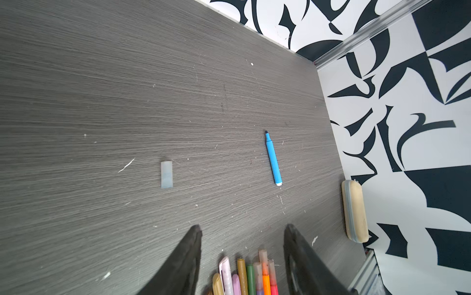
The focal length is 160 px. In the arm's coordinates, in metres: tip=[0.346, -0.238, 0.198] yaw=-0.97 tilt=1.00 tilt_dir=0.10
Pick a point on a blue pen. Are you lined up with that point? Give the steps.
Blue pen: at (272, 159)
Spot straight below the gripper: (160, 220)
Error right in the picture ≈ 0.220 m
Error up in the picture ≈ 0.112 m
Picture right, in the arm's axes = (cos(yaw), sin(yaw)) = (cos(-0.97), sin(-0.97)) = (0.565, -0.825)
Picture up, in the arm's axes = (-sin(yaw), cos(yaw)) = (0.825, 0.565)
Move = error right × picture right + error up × picture up = 0.220 × (0.565, -0.825) + 0.112 × (0.825, 0.565) = (0.217, -0.118) m
New position = tip + move = (0.346, -0.238) + (0.217, -0.118) = (0.563, -0.356) m
Length of the move = √(0.217² + (-0.118)²) = 0.247 m
Lined up (within 0.02 m)? 0.247 ≥ 0.02, so no
